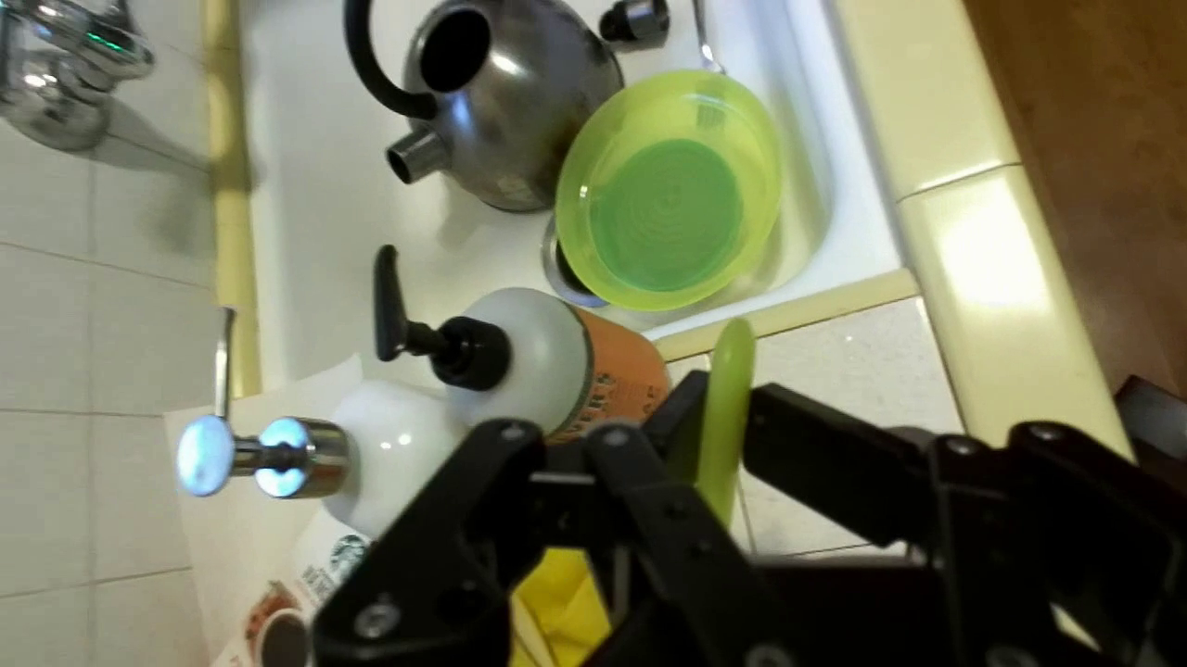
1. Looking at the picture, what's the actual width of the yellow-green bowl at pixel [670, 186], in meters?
0.179 meters.
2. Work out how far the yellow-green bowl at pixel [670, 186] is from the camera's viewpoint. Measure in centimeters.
52.9 centimeters.
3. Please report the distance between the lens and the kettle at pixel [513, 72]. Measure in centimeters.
54.9 centimeters.
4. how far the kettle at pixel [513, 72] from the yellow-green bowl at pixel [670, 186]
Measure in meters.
0.159 meters.
